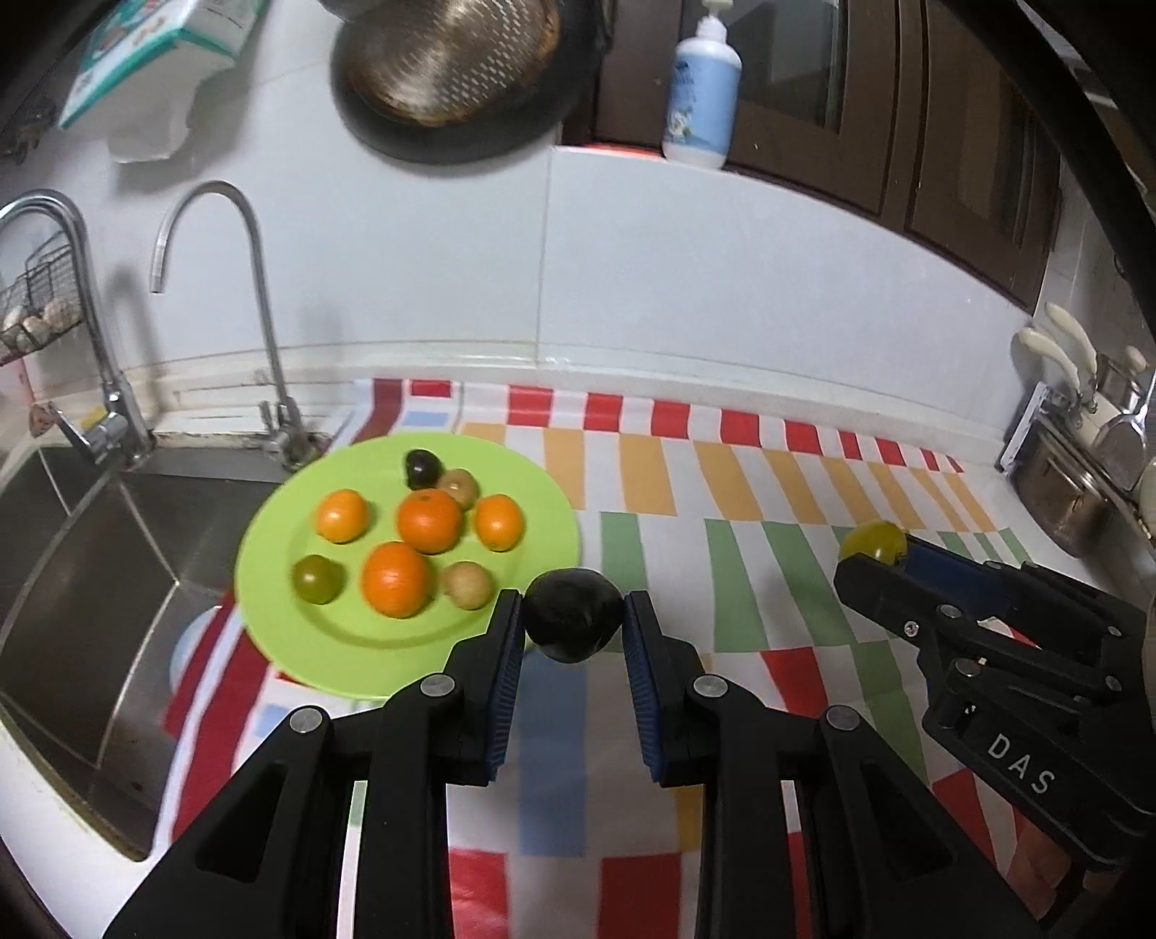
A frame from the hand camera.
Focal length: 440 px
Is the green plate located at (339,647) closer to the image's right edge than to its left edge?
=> no
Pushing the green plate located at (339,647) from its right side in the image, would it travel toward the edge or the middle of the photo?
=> the edge
